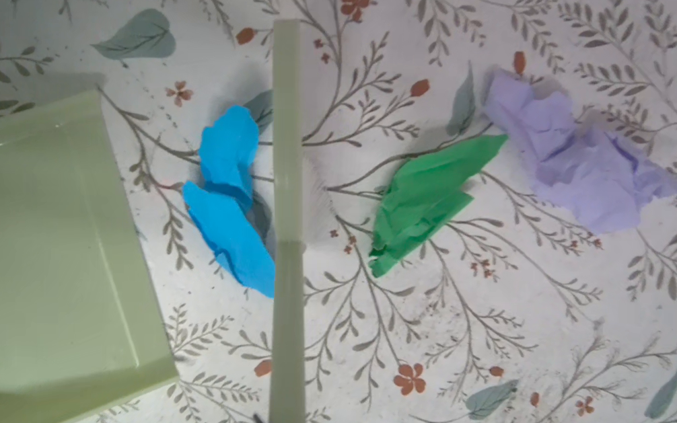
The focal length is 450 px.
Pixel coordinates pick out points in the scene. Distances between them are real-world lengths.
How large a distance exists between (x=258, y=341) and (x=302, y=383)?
146mm

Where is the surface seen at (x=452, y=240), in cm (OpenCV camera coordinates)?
(5.7, 1.4, 24.0)

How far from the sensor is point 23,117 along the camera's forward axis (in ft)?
0.592

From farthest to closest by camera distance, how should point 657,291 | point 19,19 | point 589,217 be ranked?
point 657,291 → point 589,217 → point 19,19

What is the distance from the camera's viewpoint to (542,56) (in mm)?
229

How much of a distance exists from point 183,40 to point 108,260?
101 mm

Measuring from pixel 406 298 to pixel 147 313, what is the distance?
13.1 cm

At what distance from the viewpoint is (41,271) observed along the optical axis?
195 mm

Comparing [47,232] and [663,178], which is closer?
[47,232]

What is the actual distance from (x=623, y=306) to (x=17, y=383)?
0.319m

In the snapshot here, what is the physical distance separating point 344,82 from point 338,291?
9.7 cm

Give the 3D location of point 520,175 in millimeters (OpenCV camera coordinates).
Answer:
(91, -17, 241)

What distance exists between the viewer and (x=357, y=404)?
249 millimetres

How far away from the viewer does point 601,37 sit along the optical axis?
0.234 m

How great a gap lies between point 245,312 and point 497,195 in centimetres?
13.9

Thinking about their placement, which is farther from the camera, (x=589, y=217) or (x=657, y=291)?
(x=657, y=291)

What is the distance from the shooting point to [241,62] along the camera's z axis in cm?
19.8

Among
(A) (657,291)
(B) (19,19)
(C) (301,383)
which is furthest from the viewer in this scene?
(A) (657,291)

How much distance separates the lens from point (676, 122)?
254mm

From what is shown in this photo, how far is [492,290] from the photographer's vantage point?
0.252m

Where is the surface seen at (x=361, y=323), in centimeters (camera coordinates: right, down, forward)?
(1.0, 5.5, 23.9)

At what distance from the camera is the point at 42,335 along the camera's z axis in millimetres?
200

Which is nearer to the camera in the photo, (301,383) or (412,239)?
(301,383)
